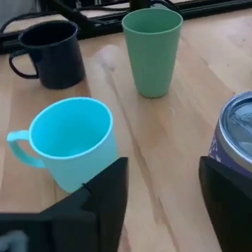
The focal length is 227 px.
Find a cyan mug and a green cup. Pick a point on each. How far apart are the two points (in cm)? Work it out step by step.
Cyan mug: pixel (72, 140), depth ≈ 28.7 cm
Green cup: pixel (152, 48), depth ≈ 30.6 cm
Offset in the image plane ≈ 16.0 cm
Depth offset = 30.6 - 28.7 = 1.9 cm
Straight-line distance = sqrt(offset in the image plane^2 + depth offset^2) = sqrt(16.0^2 + 1.9^2) = 16.1 cm
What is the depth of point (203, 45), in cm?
50.0
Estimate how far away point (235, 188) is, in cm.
7.1
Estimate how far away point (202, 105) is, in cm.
37.2
